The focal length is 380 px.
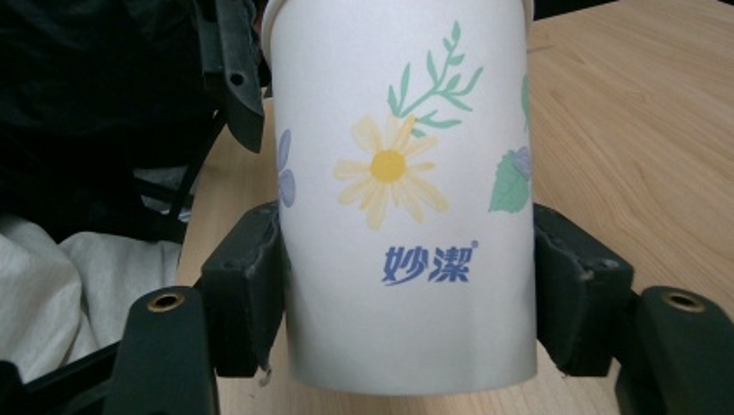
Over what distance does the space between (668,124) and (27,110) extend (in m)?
0.493

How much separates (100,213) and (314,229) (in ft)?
1.150

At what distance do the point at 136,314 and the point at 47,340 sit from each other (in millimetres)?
236

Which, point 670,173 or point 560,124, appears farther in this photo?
point 560,124

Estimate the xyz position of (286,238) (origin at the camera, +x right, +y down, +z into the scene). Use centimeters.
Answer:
(-1.7, 0.7, 8.3)

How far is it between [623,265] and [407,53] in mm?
54

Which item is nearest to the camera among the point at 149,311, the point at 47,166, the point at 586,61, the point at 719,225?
the point at 149,311

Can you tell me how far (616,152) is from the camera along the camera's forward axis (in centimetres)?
29.2

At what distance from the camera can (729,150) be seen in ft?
0.896

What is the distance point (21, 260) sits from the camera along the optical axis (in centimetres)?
23.4

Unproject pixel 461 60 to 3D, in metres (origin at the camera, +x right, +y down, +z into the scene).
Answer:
(0.018, -0.027, 0.070)

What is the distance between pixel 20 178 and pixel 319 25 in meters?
0.335

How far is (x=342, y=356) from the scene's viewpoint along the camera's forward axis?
2.91 inches

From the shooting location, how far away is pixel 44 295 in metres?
0.243

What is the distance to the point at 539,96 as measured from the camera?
14.26 inches

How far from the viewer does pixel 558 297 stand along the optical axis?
7.5cm

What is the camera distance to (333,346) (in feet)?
0.246

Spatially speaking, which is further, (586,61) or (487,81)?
(586,61)

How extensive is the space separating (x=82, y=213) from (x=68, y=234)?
2.2cm

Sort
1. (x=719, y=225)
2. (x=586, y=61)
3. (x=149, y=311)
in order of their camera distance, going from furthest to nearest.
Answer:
(x=586, y=61)
(x=719, y=225)
(x=149, y=311)

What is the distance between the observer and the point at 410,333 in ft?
0.232

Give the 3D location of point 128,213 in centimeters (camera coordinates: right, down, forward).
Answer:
(-23.0, 0.6, 36.3)

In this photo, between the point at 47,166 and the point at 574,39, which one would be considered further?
the point at 574,39
